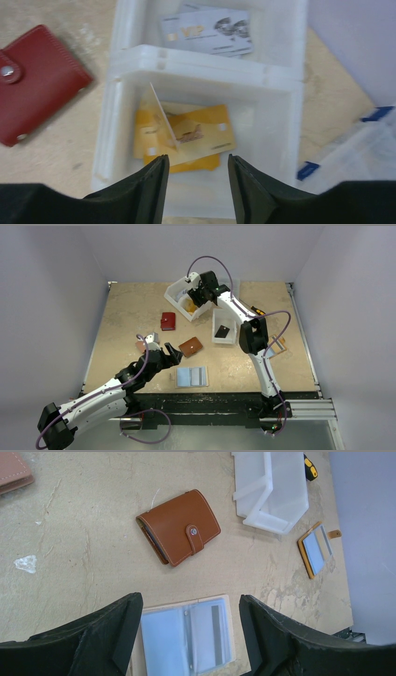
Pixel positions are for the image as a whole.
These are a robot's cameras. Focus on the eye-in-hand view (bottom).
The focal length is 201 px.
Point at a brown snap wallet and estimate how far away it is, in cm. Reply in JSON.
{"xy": [180, 526], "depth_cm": 26.7}
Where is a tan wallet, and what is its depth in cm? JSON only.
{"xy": [11, 473], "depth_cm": 17.5}
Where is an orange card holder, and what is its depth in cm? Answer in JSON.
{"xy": [315, 550], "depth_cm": 50.6}
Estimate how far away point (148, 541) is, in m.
0.261
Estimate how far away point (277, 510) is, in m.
0.410
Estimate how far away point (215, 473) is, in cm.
34.8
